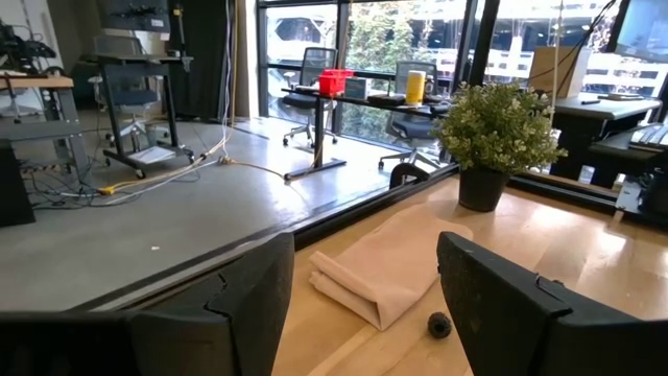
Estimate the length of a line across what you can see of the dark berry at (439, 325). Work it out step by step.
Physical span ≈ 2.4 cm
Endpoints: (439, 311), (439, 338)
Span in pixels = 338 − 311 = 27 px
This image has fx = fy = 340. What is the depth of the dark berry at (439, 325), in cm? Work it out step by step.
Depth = focal length × physical span ÷ span in pixels = 340 × 2.4 ÷ 27 = 30.2 cm
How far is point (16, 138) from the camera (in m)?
1.948
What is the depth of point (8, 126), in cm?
209.6
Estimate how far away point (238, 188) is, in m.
2.683
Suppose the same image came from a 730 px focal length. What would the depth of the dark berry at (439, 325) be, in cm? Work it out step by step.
Depth = focal length × physical span ÷ span in pixels = 730 × 2.4 ÷ 27 = 64.9 cm
